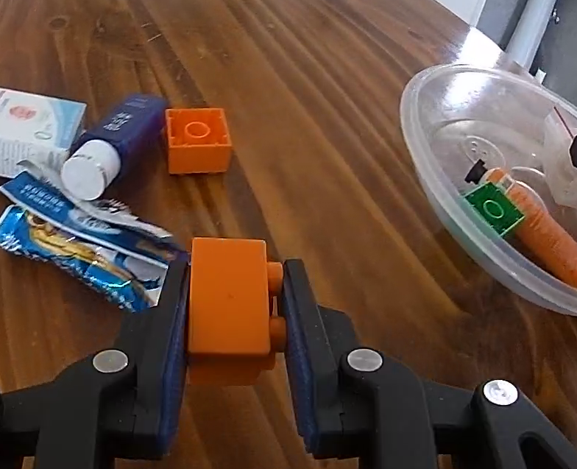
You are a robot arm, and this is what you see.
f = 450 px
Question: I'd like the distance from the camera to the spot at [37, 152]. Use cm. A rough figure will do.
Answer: 18

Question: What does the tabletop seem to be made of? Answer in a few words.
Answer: Wood, or a wood-look surface

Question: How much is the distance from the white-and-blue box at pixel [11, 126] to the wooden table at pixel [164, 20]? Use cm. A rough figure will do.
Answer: 20

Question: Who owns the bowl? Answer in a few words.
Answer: Can't tell from the photo.

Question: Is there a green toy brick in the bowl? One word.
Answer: Yes

